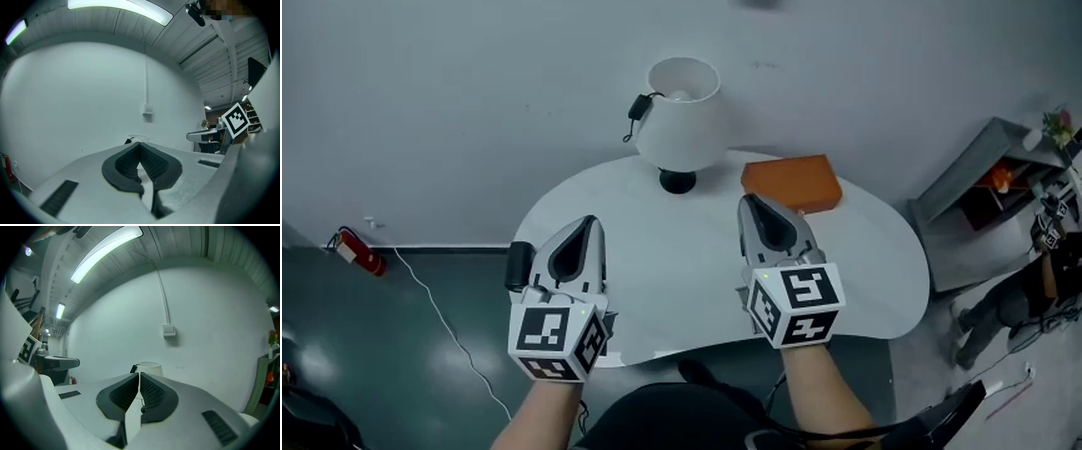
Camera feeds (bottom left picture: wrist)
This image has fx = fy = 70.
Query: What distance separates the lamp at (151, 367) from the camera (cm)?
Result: 32.9
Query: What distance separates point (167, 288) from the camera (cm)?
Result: 52.3
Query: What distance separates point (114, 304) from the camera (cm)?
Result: 80.5
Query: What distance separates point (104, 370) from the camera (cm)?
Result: 71.3
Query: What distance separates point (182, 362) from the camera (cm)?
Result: 39.9
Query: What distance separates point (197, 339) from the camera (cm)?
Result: 37.8
